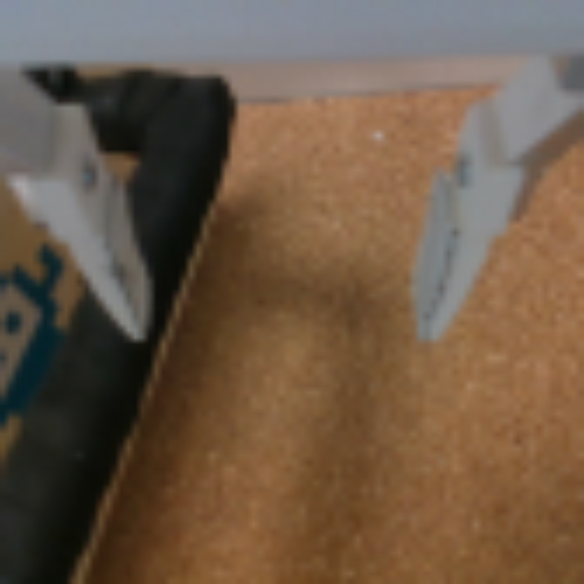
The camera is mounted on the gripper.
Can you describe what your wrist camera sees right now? Two pale grey gripper fingers reach down from the top corners, spread apart over a speckled brown, cork-like surface. On the left is a box-like object with a thick black border and a tan area bearing a dark teal design. Nothing is held between the fingers, and a soft shadow falls on the surface below them.
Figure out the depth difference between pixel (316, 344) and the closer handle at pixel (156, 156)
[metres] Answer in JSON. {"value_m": 0.134}
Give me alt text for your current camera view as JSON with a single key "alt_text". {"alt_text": "Open grey robot gripper above a cork-like surface, beside a black-edged object with a teal design"}
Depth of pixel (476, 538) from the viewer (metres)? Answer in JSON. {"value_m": 0.313}
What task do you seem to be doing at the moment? Unclear; hovering with an open, empty gripper
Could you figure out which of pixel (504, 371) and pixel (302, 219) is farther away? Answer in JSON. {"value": "pixel (302, 219)"}
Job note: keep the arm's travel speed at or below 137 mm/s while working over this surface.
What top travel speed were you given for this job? 137 mm/s
